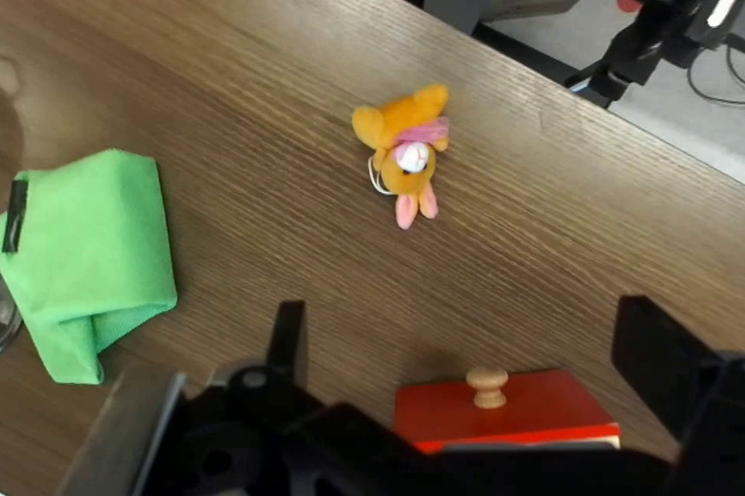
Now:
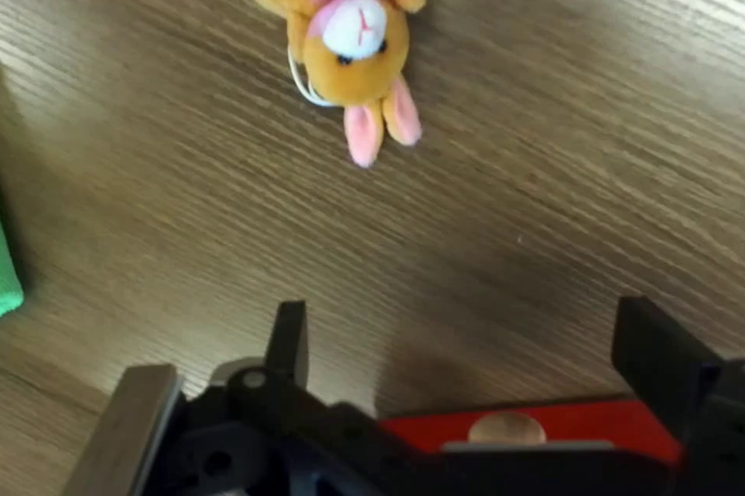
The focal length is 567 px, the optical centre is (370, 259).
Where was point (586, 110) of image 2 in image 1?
[525, 205]
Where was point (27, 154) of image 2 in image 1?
[192, 212]
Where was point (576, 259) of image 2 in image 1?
[521, 286]
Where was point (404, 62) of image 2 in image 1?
[432, 174]
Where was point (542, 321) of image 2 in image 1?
[502, 323]
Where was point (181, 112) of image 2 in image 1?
[297, 193]
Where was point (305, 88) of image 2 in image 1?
[377, 184]
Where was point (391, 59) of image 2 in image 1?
[427, 172]
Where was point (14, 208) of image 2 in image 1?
[175, 245]
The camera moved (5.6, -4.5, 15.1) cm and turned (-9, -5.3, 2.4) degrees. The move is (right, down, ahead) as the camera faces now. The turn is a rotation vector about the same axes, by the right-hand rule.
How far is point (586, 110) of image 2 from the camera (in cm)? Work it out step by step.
Match in image 1: (525, 205)
Lens distortion: small
Corrected for the turn = (525, 205) rotated by (9, 5.3, -2.4) degrees = (584, 102)
Shift in y = 102 − 110 = -8 px, too small to triangulate
Depth by eye ≈ 19.3 cm
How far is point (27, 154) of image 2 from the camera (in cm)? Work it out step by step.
Match in image 1: (192, 212)
Lens distortion: small
Corrected for the turn = (192, 212) rotated by (9, 5.3, -2.4) degrees = (241, 129)
Shift in x = 241 − 27 = 214 px
Pixels from centre = 241 − 370 = -129 px
Depth = (focal length × move right − pixels from centre × move ahead) ÷ shift = (567 × 5.6 − (-129) × 15.1) ÷ 214 = (3175.2 − (-1947.9)) ÷ 214 = 5123.1 ÷ 214 = 23.9 cm
